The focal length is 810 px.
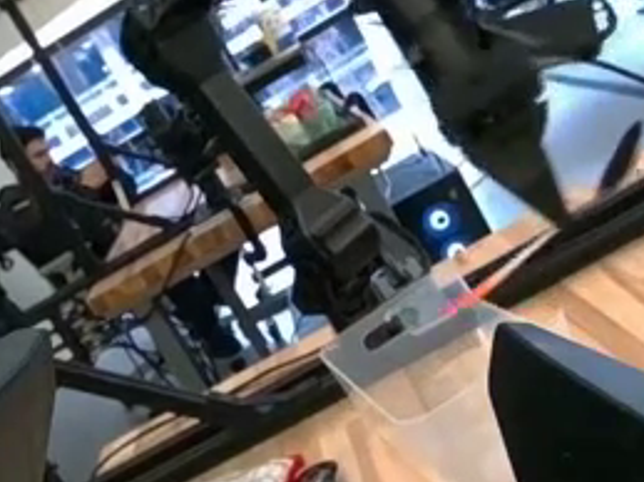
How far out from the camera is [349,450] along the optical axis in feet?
2.292

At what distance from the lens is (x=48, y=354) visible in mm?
100

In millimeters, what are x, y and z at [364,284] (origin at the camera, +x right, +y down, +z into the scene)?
(37, 40, 764)

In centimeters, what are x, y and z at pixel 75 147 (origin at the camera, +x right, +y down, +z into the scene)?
(-103.5, -39.2, 330.6)

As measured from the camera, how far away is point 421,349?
0.723m

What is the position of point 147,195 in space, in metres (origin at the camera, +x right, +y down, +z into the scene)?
(-0.586, -0.154, 2.670)

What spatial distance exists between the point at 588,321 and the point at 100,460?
21.84 inches

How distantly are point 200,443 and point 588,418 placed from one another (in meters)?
0.769

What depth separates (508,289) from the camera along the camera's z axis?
2.610 feet

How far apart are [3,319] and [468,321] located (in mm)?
1486

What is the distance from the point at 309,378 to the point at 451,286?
17.4 cm

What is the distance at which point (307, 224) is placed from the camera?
0.729m

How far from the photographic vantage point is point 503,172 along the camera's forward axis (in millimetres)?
524

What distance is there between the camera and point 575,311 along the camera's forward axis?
727mm

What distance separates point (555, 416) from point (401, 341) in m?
0.628

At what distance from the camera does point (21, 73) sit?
3645 mm

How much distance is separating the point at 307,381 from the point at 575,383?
0.729 meters

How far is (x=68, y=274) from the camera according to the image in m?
2.550
